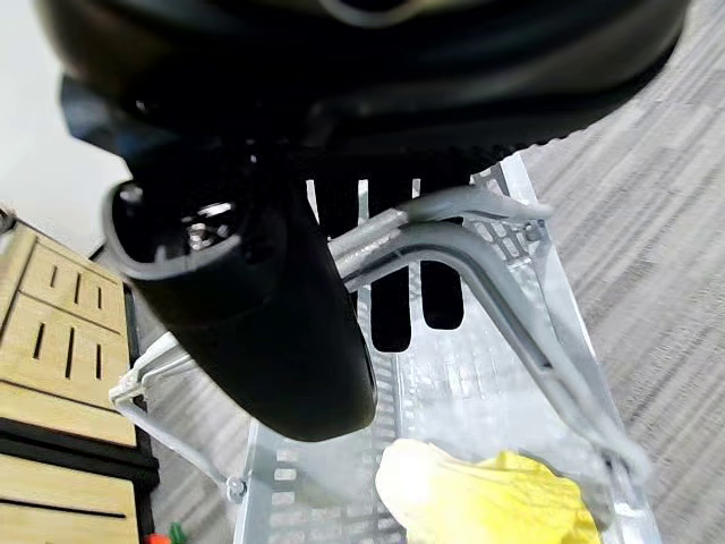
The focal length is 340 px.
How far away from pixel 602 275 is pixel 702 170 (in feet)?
0.962

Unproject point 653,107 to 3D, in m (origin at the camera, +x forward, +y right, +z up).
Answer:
(0.802, 0.694, 0.417)

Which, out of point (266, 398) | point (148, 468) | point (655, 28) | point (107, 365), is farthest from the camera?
point (107, 365)

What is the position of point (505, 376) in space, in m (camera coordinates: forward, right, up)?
(0.359, 0.153, -0.099)

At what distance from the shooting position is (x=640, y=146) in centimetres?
76.4

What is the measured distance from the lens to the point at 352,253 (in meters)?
0.084

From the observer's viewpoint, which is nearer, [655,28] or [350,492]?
[655,28]

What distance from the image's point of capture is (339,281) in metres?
0.072

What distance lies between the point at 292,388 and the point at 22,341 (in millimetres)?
1463

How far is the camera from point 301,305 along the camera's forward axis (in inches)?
2.48

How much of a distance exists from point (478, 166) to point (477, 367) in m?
0.340

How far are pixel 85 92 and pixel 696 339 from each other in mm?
755

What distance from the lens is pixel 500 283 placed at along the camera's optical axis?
89 millimetres

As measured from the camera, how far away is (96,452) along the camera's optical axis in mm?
943

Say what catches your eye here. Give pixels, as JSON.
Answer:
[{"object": "basket", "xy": [482, 380]}]

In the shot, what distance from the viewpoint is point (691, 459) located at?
1.527 ft

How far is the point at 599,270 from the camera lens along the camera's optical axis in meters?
0.668

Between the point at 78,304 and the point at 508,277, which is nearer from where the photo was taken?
the point at 508,277
